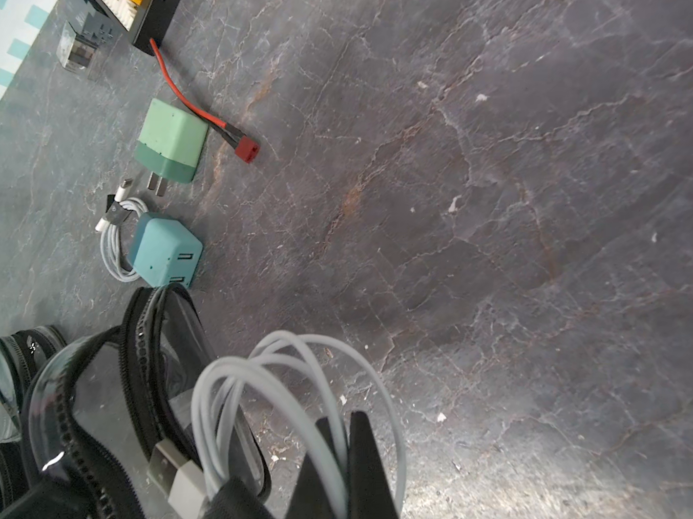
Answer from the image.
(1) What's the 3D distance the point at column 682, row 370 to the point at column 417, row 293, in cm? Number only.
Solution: 9.8
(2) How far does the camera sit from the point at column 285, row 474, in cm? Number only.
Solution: 20.1
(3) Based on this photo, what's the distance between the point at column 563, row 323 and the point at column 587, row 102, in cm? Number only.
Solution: 8.5
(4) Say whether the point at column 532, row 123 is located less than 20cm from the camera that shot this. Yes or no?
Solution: yes
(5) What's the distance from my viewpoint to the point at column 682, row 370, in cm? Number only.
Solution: 12.1
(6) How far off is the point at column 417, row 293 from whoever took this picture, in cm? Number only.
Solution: 16.6
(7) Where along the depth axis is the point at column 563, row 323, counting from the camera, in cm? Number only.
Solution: 13.8
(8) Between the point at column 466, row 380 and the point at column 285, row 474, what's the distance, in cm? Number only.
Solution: 12.6
